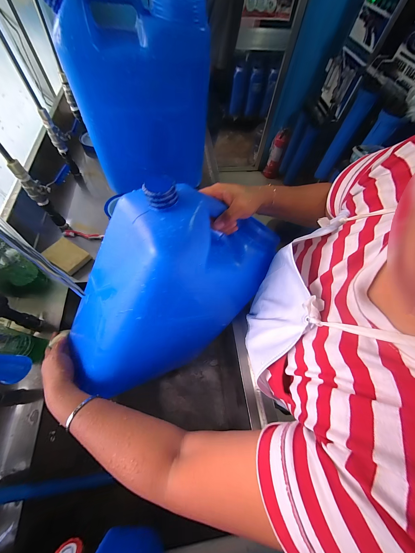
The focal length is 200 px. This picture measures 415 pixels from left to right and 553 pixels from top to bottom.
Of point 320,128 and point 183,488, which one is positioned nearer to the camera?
point 183,488

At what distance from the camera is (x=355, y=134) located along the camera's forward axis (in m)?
1.224

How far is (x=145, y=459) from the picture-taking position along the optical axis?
24.2 cm

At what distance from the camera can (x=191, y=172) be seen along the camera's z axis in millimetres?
679

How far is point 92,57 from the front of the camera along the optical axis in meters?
0.396

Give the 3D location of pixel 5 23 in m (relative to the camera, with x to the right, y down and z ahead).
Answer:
(-0.653, -0.818, 0.638)

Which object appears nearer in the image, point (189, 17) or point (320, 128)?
point (189, 17)

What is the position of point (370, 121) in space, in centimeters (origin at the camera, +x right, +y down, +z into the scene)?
(96.0, -91.3, 116.1)

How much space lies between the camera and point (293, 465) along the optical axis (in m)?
0.161

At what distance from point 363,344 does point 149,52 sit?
24.94 inches

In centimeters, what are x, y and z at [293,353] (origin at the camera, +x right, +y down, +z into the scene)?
(9.7, 8.6, 22.1)

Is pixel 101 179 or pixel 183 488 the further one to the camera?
pixel 101 179

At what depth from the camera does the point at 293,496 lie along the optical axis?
0.149 m

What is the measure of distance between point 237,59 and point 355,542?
2.861 meters

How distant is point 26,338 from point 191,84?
667 millimetres

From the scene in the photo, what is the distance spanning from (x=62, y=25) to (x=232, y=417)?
42.13 inches

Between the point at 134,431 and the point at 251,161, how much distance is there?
259.0 centimetres

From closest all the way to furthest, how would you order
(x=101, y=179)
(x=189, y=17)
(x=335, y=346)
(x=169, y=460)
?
(x=335, y=346), (x=169, y=460), (x=189, y=17), (x=101, y=179)

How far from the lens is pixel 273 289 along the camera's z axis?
12.68 inches

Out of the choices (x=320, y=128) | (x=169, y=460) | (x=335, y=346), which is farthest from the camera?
(x=320, y=128)

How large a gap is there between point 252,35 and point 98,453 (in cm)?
219.3

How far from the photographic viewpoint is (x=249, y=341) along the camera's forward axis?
0.311m

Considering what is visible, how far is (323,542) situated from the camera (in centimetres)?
13.3
